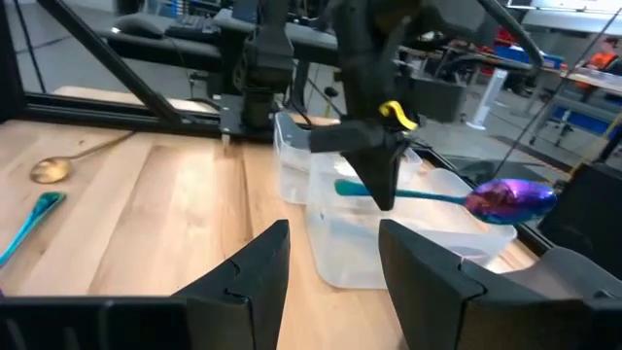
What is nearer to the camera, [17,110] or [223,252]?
[223,252]

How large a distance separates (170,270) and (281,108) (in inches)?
14.39

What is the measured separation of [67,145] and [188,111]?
0.639 feet

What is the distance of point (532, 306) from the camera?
4.5cm

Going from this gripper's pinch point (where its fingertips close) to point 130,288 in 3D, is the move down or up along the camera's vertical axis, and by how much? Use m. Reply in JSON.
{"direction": "down", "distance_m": 0.074}

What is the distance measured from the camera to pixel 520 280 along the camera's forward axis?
0.305 m

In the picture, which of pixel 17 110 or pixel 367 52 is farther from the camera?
pixel 17 110

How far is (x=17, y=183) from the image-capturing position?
33.8 cm

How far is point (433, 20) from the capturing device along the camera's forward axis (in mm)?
229

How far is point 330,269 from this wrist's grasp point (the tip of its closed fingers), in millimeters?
212

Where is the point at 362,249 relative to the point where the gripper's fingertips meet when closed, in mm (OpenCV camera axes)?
(41, 51, 192)

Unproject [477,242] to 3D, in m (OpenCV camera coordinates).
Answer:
(0.163, 0.064, 0.303)

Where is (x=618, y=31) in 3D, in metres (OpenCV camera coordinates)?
(3.461, -1.620, 3.507)

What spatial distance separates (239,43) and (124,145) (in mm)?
561

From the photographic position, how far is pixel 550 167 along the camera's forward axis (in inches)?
137.91

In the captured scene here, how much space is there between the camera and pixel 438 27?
23.2cm

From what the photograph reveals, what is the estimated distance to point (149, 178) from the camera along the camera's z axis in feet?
1.309

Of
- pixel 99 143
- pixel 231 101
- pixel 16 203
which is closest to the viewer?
pixel 16 203

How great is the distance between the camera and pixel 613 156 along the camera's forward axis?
104.13 inches

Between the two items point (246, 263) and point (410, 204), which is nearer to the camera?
point (246, 263)

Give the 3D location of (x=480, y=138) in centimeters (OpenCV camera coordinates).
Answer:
(219.4, -48.5, 401.2)

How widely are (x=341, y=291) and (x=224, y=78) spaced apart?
80.2cm

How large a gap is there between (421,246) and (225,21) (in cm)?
97.0

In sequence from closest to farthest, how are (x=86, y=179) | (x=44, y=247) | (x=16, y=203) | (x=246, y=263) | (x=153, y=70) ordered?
(x=246, y=263)
(x=44, y=247)
(x=16, y=203)
(x=86, y=179)
(x=153, y=70)

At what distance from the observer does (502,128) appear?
4447 millimetres

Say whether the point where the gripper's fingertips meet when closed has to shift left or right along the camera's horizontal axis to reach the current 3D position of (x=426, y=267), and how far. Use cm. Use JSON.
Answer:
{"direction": "right", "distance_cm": 1.7}

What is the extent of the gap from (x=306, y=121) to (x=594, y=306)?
2.135ft
